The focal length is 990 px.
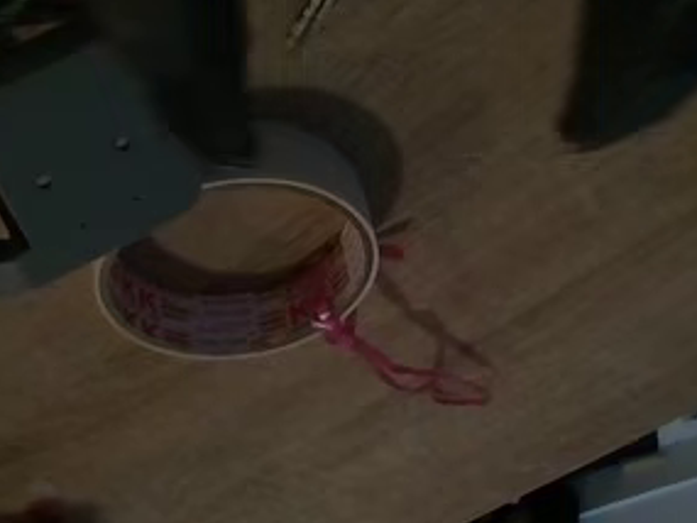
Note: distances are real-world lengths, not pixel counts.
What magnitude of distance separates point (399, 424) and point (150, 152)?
9.93 inches

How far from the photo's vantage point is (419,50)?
0.948 feet

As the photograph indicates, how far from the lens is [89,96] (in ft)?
0.735

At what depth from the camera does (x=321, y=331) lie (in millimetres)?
360

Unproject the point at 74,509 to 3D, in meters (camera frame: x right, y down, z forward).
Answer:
(-0.125, 0.113, 0.451)

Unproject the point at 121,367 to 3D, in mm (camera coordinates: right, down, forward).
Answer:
(-86, 40, 374)

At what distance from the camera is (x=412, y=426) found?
46.3 centimetres

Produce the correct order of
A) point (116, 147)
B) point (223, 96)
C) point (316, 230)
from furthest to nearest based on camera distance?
point (316, 230)
point (116, 147)
point (223, 96)

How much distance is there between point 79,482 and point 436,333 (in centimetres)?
17.2

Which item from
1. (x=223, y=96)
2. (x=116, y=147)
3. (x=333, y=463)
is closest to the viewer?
(x=223, y=96)

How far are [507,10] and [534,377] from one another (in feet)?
0.676

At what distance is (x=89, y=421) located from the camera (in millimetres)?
400

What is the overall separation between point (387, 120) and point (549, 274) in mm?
115

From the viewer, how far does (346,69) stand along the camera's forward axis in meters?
0.287

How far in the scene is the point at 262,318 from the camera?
14.21 inches

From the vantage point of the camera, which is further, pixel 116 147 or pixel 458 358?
pixel 458 358

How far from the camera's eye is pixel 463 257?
1.206 ft

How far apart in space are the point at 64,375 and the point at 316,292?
10.2 cm

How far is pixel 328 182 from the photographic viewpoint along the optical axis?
29.8cm

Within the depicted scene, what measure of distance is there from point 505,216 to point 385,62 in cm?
9.1

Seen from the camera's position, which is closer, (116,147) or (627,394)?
(116,147)

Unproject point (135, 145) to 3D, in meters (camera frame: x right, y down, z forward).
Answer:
(-0.051, -0.028, 0.235)

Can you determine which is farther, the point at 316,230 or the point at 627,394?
the point at 627,394
